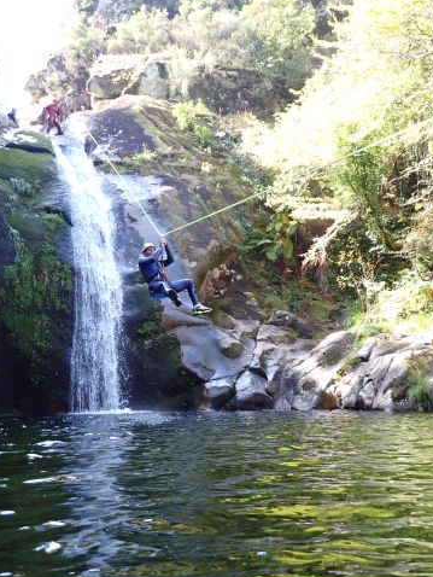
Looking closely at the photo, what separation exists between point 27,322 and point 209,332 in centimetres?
516

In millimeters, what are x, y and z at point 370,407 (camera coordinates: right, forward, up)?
(3284, 12338, -2526)

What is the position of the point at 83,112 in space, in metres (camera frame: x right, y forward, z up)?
(-6.19, 27.57, 8.18)

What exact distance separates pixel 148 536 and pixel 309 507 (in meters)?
1.21

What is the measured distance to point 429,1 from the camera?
13.2m

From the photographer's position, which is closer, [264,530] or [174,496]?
[264,530]

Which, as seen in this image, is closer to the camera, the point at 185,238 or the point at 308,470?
the point at 308,470

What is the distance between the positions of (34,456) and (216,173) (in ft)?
60.2

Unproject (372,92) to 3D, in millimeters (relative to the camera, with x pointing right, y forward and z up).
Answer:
(4040, 15227, 5084)

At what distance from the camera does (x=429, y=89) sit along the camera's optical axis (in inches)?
572

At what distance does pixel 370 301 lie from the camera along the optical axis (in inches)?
731

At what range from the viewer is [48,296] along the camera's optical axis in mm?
16732

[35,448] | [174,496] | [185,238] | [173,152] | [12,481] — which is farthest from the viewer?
[173,152]

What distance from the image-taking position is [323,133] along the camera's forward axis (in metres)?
17.4

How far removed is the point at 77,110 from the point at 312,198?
65.7 ft

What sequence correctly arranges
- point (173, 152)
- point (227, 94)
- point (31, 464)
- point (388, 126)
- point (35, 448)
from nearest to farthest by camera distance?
1. point (31, 464)
2. point (35, 448)
3. point (388, 126)
4. point (173, 152)
5. point (227, 94)

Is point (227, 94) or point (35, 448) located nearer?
point (35, 448)

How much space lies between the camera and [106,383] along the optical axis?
53.2 ft

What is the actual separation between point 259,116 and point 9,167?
685 inches

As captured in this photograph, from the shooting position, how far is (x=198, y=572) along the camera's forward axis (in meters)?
2.96

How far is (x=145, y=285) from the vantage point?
17807 millimetres

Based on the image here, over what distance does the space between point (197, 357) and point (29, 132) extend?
12.7m

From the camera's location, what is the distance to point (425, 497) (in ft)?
14.0
